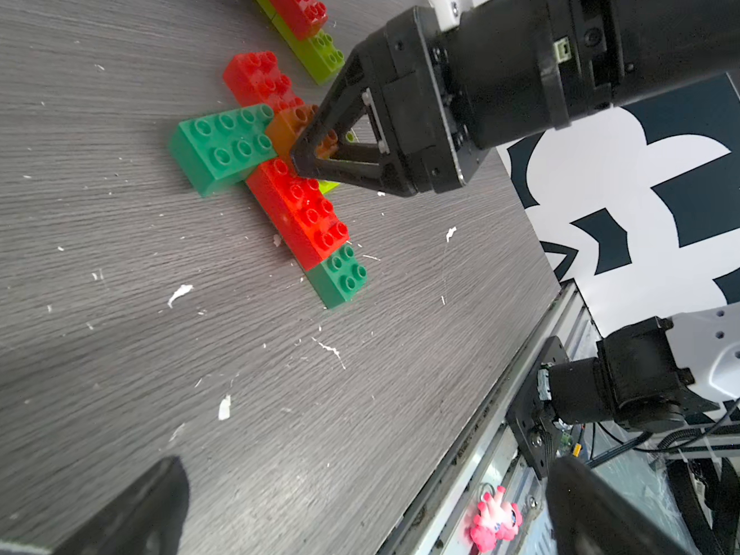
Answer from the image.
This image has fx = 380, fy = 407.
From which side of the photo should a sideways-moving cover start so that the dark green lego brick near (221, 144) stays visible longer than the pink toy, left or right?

right

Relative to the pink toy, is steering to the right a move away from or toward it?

toward

